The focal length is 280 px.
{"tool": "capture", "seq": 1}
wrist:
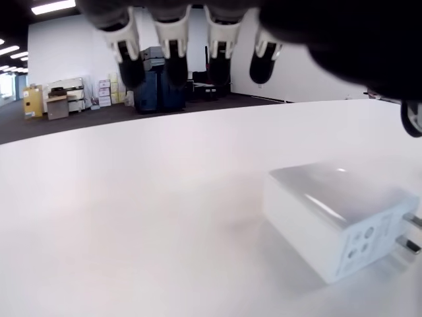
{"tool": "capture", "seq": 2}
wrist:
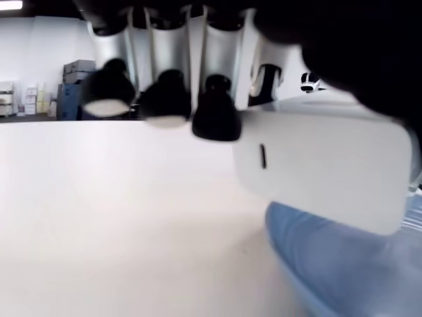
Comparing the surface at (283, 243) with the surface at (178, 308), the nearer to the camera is the surface at (178, 308).
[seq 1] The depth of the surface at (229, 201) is 165 mm.
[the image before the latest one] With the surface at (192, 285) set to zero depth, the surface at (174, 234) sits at 35 mm.
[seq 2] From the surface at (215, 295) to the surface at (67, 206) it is 101 mm.
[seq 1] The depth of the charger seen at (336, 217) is 89 mm.
